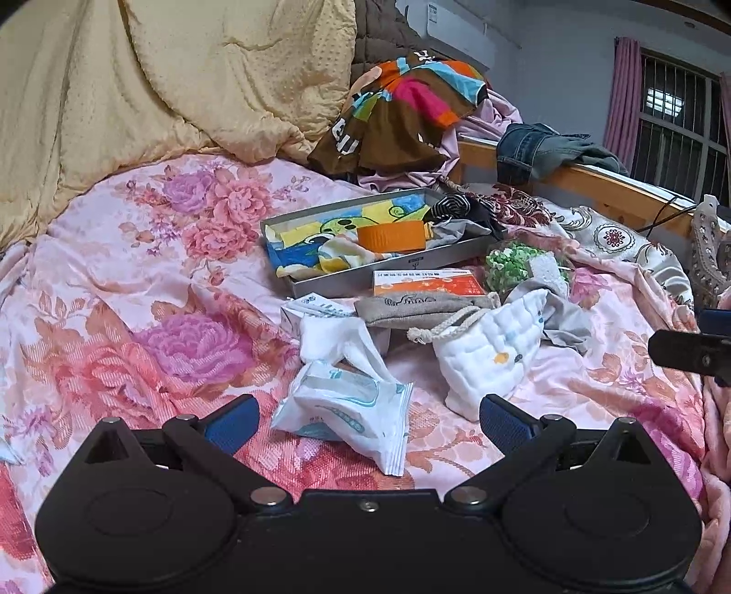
Given the spot at pixel (227, 295) and the spot at pixel (353, 437), return the one closer to the camera. Answer: spot at pixel (353, 437)
How far off is the spot at pixel (212, 55) from the orange roll at (391, 236) in cm? Roughly is fine. Number only. Answer: 90
Distance between the white tissue pack at (347, 407) and the spot at pixel (553, 132) please
Answer in cm. Roughly is fine. Number only. Answer: 85
I'd like the distance from the camera to the spot at pixel (367, 328). Answer in cm. Roughly is fine. Number only. Answer: 30
I need to know which is nearer the camera, the pink floral bedspread at (137, 283) or the spot at pixel (454, 452). Answer: spot at pixel (454, 452)
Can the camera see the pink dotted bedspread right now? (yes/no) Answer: No.
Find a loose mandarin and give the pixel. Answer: Not in view.
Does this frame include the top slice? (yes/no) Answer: No.
